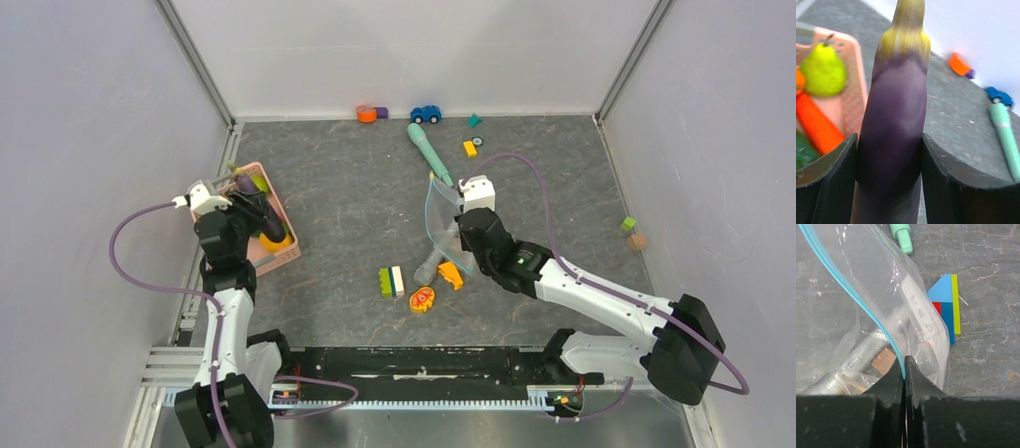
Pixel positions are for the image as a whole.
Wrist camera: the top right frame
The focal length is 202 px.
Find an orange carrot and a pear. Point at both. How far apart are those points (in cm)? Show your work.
Orange carrot: pixel (814, 124), depth ≈ 27.3 cm
Pear: pixel (824, 70), depth ≈ 28.1 cm
Offset in the image plane ≈ 7.6 cm
Depth offset = 28.1 - 27.3 = 0.8 cm
Straight-line distance = sqrt(offset in the image plane^2 + depth offset^2) = sqrt(7.6^2 + 0.8^2) = 7.6 cm
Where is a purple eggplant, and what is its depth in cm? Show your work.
Position in the image: (892, 116)
Edge pixels: (866, 110), (925, 115)
Span in the image = sqrt((925 - 866)^2 + (115 - 110)^2) = 59 px
Real span ≈ 3.7 cm
Depth = focal length * real span / span in the image = 202 * 3.7 / 59 = 12.7 cm
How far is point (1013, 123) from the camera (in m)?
0.64
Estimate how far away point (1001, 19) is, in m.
0.48
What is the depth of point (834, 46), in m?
0.31
